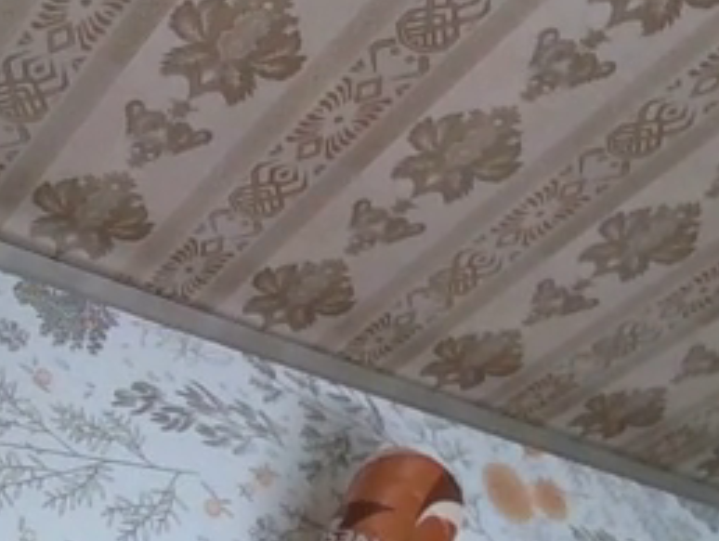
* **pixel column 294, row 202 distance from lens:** 0.584 metres
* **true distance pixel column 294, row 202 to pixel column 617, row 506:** 0.346 metres
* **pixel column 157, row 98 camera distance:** 0.512 metres
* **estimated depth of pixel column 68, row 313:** 0.548 metres
